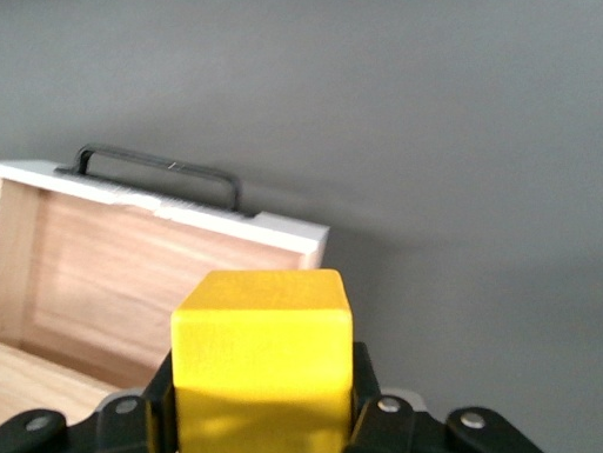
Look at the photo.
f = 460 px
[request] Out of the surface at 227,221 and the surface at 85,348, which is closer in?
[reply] The surface at 227,221
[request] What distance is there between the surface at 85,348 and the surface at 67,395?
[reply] 6.1 cm
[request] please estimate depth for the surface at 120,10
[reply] 53.1 cm
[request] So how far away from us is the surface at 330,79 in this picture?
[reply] 50.8 cm
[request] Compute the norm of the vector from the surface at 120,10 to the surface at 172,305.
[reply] 35.7 cm
